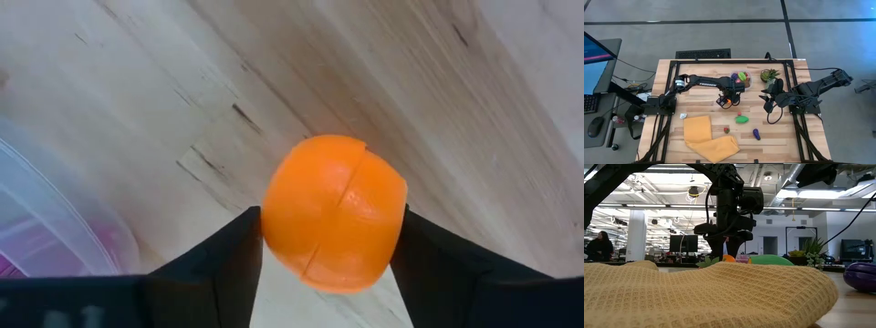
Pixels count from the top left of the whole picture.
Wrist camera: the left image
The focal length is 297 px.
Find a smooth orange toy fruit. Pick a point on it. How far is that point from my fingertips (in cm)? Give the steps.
Where the fingertips would meet: pixel (322, 218), depth ≈ 11.0 cm
Smooth orange toy fruit: pixel (335, 211), depth ≈ 8.6 cm
Ahead = object depth - fingertip depth = 8.6 - 11.0 = -2.4 cm
Right of the fingertips ≈ 0.2 cm
Down from the fingertips ≈ -0.6 cm
Straight-line distance = √(ahead² + right² + down²) = √((-2.4)² + 0.2² + (-0.6)²) = 2.5 cm
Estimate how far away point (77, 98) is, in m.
0.123
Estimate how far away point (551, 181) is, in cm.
12.8
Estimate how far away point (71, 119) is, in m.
0.126
